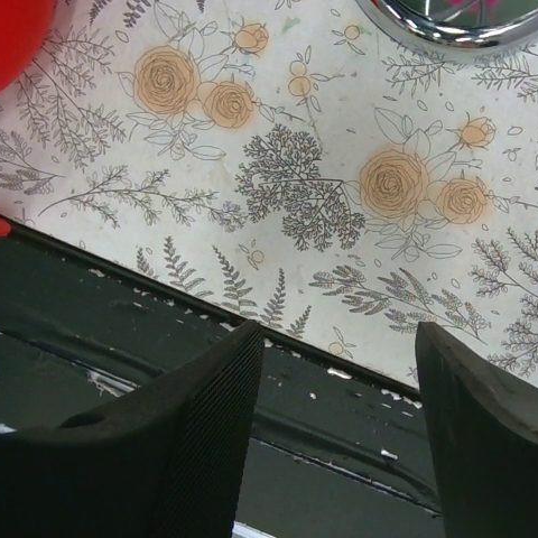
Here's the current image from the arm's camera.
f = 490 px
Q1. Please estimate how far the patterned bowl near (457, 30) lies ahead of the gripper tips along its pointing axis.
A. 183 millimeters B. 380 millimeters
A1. A. 183 millimeters

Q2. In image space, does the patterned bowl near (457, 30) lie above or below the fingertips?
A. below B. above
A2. B. above

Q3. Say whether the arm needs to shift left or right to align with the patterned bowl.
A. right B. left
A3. A. right

